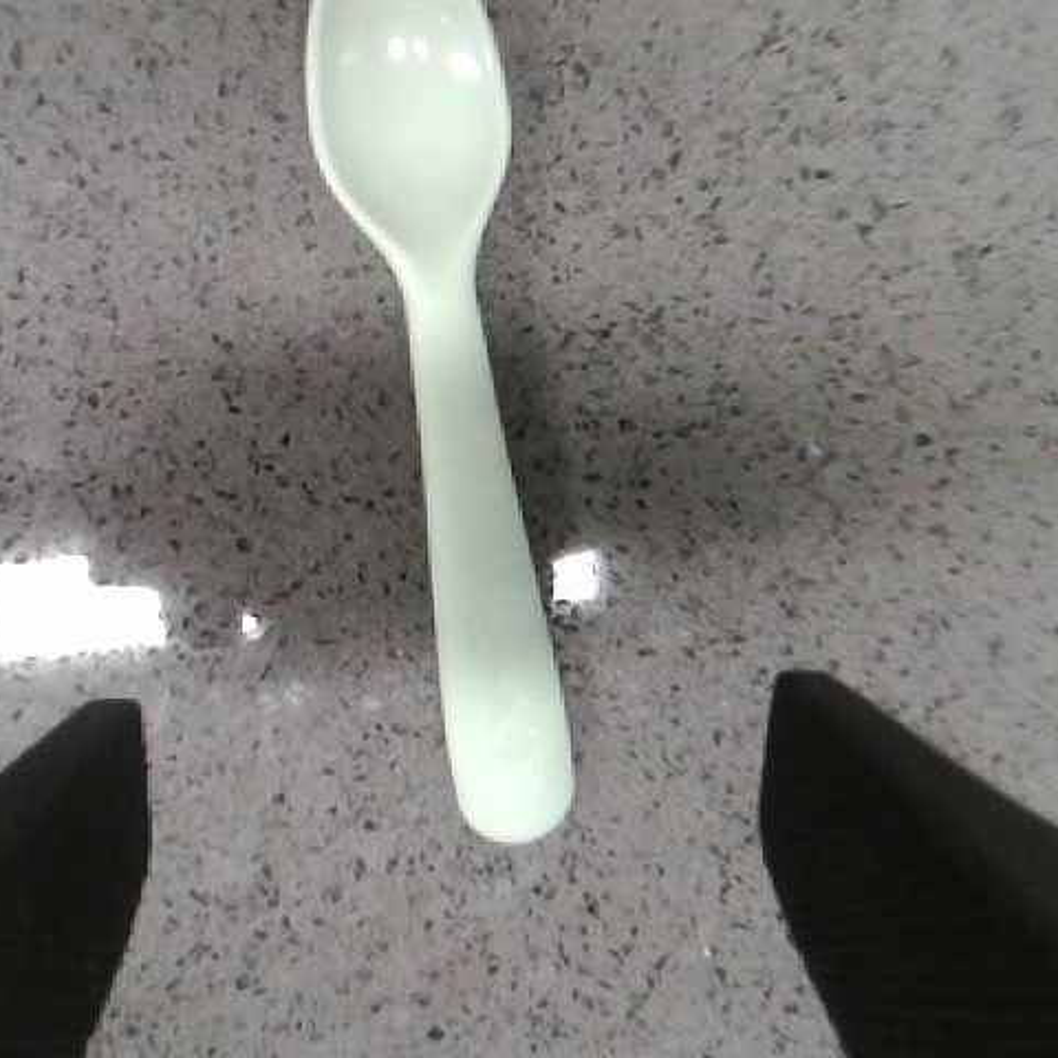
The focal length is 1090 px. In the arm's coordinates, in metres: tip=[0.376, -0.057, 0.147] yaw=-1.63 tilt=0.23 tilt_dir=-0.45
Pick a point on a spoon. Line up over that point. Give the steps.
Spoon: at (404, 82)
Where the gripper would land: (407, 577)
Gap right in the picture: about -0.002 m
Gap up in the picture: about 0.084 m
Picture right, in the arm's axes = (cos(yaw), sin(yaw)) = (cos(-1.63), sin(-1.63)) = (-0.059, -0.998)
Picture up, in the arm's axes = (-sin(yaw), cos(yaw)) = (0.998, -0.059)
Move = gap right * picture right + gap up * picture up = -0.002 * (-0.059, -0.998) + 0.084 * (0.998, -0.059) = (0.084, -0.003) m
Target = tip + move = (0.376, -0.057) + (0.084, -0.003) = (0.460, -0.060) m
Distance to move = sqrt(0.084^2 + (-0.003)^2) = 0.084 m
Lined up to begin with (within 0.02 m)? 0.084 >= 0.02, so no
